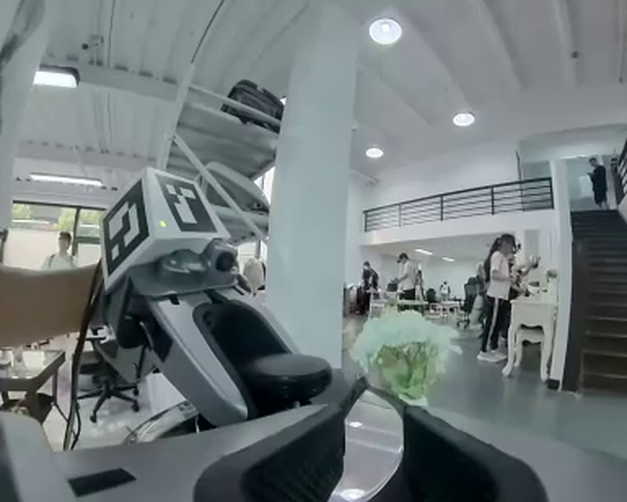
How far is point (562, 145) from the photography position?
4.304 meters

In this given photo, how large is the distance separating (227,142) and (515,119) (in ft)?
24.172

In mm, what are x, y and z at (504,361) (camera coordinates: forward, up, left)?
(2171, -1288, -2230)

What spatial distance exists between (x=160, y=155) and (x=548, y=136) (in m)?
7.816

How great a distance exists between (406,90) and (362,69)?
131.3 centimetres

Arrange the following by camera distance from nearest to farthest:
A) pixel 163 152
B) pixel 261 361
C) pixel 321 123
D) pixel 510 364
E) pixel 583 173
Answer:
1. pixel 261 361
2. pixel 163 152
3. pixel 321 123
4. pixel 510 364
5. pixel 583 173

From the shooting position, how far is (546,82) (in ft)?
13.122

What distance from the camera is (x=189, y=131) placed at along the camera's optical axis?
1182mm

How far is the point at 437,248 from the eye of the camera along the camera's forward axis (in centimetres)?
661.6

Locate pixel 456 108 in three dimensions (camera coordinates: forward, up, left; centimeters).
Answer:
(583.0, 420.7, -378.6)

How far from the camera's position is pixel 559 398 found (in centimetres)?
111.3

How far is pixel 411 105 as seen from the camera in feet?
20.215

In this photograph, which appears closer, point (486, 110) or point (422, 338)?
point (422, 338)

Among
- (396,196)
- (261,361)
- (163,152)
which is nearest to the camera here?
(261,361)

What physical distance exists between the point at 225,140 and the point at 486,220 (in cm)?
643.2

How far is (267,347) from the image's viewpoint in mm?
205

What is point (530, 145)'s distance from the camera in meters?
4.988

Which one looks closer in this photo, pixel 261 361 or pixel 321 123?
pixel 261 361

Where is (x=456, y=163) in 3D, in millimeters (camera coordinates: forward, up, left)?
(6399, 2729, -4088)

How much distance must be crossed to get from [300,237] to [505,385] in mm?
2272

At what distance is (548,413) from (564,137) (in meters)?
7.108

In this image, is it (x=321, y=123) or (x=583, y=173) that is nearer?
(x=321, y=123)

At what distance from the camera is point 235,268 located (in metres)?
0.225
